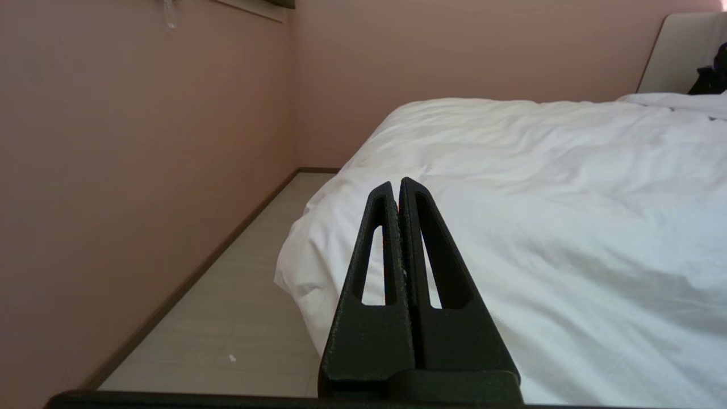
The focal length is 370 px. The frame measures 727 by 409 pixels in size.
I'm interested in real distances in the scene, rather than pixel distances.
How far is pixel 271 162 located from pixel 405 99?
94.4 centimetres

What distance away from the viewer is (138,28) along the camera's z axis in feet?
3.76

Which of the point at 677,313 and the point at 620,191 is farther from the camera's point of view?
the point at 620,191

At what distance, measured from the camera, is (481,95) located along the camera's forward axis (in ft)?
7.81

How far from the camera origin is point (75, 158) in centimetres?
96.1

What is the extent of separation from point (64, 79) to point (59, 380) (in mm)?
765

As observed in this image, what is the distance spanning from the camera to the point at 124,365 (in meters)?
1.08

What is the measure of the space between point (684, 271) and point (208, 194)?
4.997ft

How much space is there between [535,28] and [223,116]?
1.84 meters

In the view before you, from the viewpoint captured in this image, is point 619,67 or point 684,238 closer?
point 684,238

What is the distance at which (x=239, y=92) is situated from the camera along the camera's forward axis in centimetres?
174.6

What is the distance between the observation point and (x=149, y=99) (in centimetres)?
120.3

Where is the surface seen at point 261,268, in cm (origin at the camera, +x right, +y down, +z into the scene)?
(-40.1, 23.1, 143.8)

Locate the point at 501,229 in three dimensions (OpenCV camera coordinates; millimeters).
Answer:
(180, 26, 482)

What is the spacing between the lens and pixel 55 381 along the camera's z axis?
0.92 metres

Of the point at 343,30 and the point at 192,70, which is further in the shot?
the point at 343,30

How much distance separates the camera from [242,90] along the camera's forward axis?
5.795 ft
